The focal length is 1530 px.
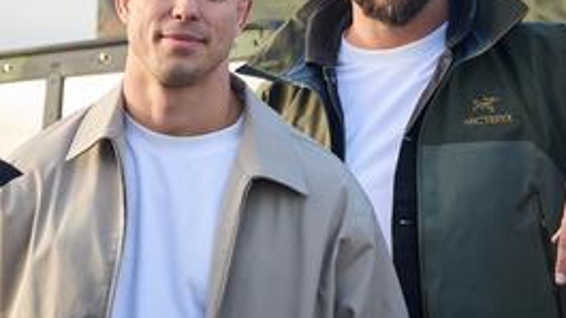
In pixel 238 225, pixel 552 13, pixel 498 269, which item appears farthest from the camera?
pixel 552 13

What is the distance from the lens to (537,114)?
3.64m

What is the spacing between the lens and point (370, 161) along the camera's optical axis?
3628 millimetres

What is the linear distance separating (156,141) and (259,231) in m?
0.30

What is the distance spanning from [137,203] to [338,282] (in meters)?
0.42

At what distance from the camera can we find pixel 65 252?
2.93m

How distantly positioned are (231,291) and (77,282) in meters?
0.29

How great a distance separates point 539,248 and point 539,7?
5.31 ft

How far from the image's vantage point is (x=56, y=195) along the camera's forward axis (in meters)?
3.05

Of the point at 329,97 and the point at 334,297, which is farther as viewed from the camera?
the point at 329,97

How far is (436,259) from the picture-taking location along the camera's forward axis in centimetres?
349

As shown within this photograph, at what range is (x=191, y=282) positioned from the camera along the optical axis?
9.62ft

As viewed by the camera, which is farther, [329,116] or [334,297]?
[329,116]

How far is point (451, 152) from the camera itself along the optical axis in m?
3.55

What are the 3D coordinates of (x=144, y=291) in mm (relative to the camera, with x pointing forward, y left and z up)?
(2930, 266, -254)

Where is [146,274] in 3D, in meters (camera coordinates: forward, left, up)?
(2.95, 0.26, -0.22)

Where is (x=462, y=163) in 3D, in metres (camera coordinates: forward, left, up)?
(3.54, -0.41, -0.01)

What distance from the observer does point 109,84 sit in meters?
4.92

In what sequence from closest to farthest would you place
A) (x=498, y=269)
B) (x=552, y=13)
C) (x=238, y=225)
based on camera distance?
(x=238, y=225), (x=498, y=269), (x=552, y=13)

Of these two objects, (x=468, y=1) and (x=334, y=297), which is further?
(x=468, y=1)

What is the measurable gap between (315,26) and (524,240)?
79 cm

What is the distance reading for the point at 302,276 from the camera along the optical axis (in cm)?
295

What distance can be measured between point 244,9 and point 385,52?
665 mm
